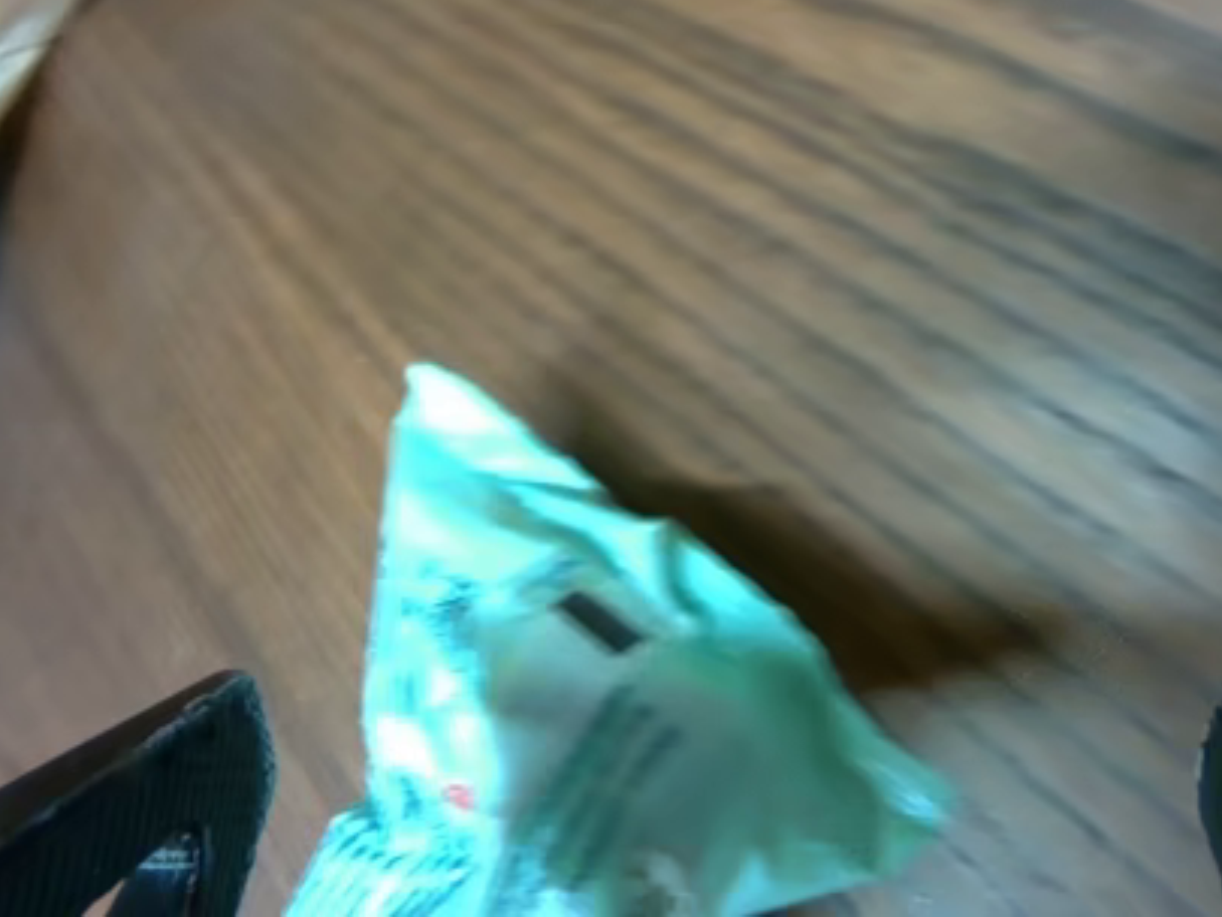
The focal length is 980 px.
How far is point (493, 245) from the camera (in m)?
0.15
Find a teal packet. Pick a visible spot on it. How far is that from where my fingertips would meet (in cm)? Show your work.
Where the fingertips would meet: at (728, 729), depth ≈ 9.5 cm
Teal packet: at (635, 764), depth ≈ 10.0 cm
Forward = object depth - fingertip depth = 10.0 - 9.5 = 0.5 cm
Right of the fingertips ≈ -1.0 cm
Down from the fingertips ≈ 0.6 cm
Straight-line distance = sqrt(forward^2 + right^2 + down^2) = sqrt(0.5^2 + (-1.0)^2 + 0.6^2) = 1.3 cm
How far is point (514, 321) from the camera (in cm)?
15.3
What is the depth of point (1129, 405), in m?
0.11
